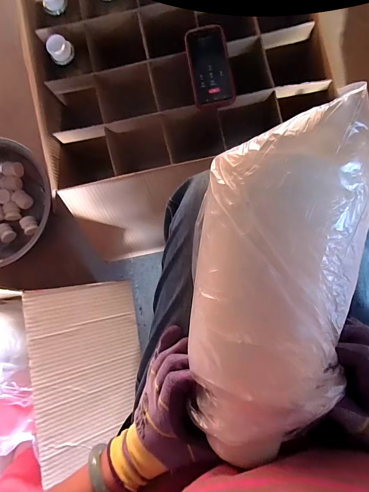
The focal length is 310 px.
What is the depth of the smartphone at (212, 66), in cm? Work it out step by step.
Opposite edges: (202, 26), (216, 107)
Physical size parallel to the image plane ~ 16.4 cm
Size in pixels = sqrt((216 - 202)**2 + (107 - 26)**2) = 82 px
Depth = focal length * physical size / size in pixels = 310 * 16.4 / 82 = 62.0 cm
